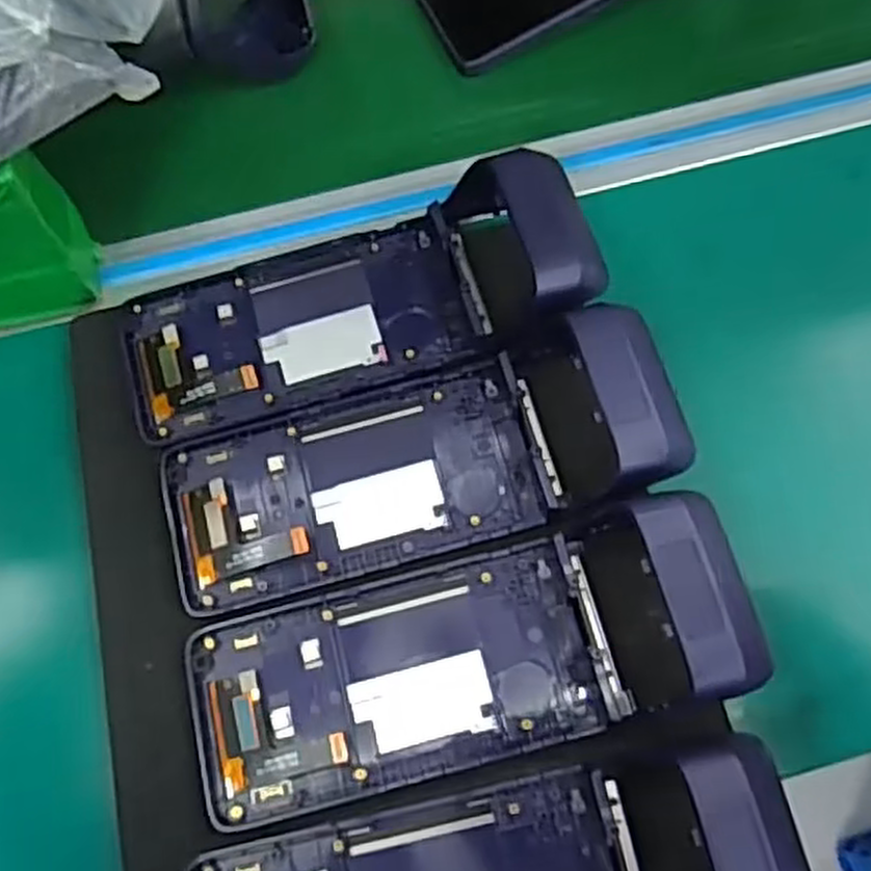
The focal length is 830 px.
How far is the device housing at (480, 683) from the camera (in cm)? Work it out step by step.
Edges: (194, 734), (744, 582)
Actual span ≈ 23.1 cm
Apparent span = √((744 − 194)² + (734 − 582)²) = 571 px
Distance from the camera = focal length × actual span / apparent span = 830 × 23.1 / 571 = 33.6 cm
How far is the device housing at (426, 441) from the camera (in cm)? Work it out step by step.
Edges: (174, 553), (669, 379)
Actual span ≈ 23.2 cm
Apparent span = √((669 − 174)² + (553 − 379)²) = 525 px
Distance from the camera = focal length × actual span / apparent span = 830 × 23.2 / 525 = 36.7 cm
